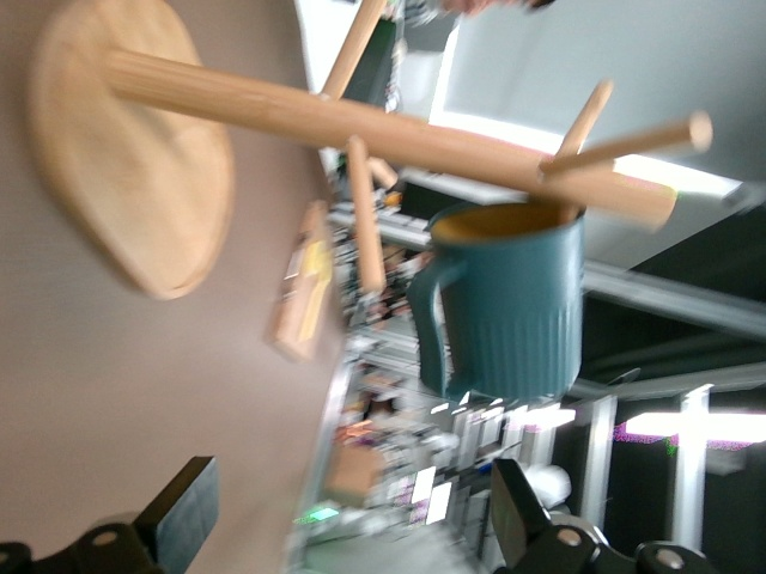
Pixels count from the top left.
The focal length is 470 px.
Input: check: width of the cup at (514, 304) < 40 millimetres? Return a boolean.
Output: False
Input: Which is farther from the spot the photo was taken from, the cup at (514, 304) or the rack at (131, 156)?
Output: The rack.
